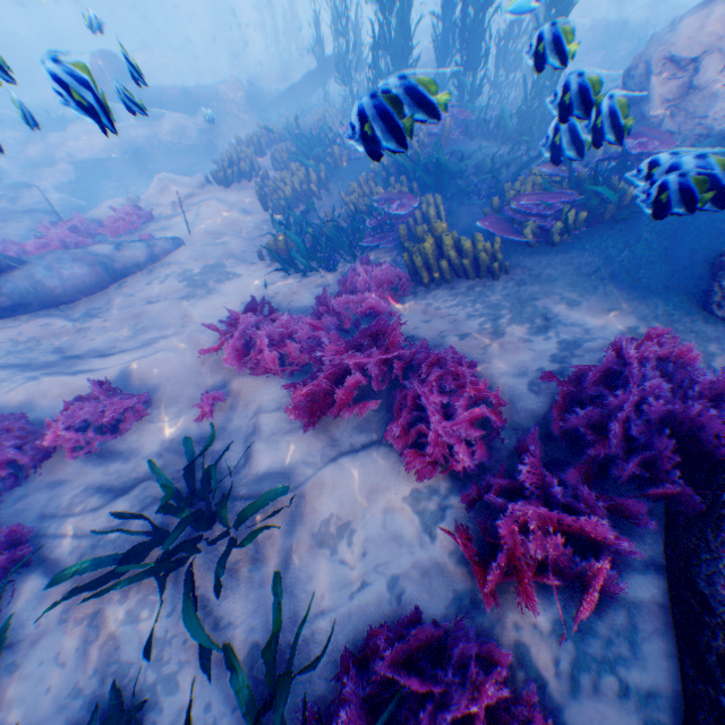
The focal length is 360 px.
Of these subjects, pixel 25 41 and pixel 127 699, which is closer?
pixel 127 699

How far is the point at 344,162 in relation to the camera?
9695mm

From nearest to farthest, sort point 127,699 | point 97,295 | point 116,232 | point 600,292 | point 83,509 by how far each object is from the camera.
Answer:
1. point 127,699
2. point 83,509
3. point 600,292
4. point 97,295
5. point 116,232

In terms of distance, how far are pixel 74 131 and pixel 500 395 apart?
26.2 m

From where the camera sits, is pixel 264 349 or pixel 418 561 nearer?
pixel 418 561

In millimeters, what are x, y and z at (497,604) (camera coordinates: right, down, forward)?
(955, 1707, 2559)

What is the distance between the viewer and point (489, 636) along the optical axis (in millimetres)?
2510

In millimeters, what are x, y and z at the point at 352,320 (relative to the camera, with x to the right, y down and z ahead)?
(-154, -680, 5805)

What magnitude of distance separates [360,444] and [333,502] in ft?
2.13

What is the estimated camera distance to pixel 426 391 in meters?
3.59

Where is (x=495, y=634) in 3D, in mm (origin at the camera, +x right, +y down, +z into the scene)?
(919, 1882, 2504)

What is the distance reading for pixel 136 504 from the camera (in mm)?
3947

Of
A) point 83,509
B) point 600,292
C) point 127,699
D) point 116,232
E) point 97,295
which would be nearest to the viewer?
point 127,699

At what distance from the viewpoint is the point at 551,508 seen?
2680 mm

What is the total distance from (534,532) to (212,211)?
34.4 feet

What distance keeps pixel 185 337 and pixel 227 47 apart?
180 feet

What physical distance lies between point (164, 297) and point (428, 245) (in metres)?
5.17

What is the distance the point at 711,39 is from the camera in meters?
6.64

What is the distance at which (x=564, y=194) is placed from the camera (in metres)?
5.60

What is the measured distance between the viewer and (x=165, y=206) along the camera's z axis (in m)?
10.4

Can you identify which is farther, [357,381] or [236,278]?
[236,278]

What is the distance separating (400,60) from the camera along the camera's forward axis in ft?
32.8

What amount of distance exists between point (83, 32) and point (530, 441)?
6599 cm
